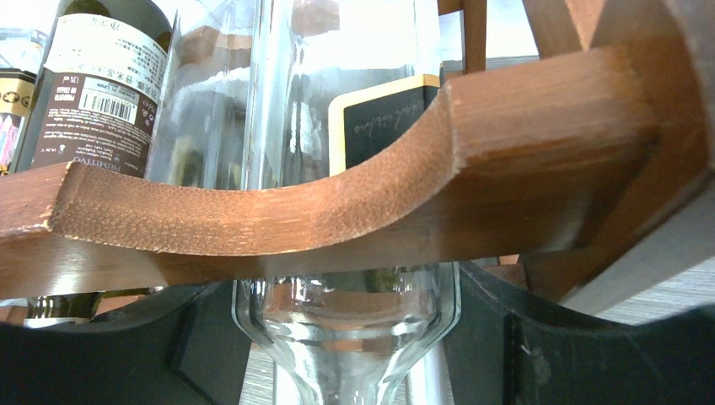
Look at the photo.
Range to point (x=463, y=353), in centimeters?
10.9 cm
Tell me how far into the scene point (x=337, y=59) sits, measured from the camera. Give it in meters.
0.110 m
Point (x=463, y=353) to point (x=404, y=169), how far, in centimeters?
7.1 cm
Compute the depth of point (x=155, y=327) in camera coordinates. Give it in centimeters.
7.0 cm
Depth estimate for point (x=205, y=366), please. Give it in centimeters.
9.2 cm
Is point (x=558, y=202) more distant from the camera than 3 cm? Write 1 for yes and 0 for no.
1
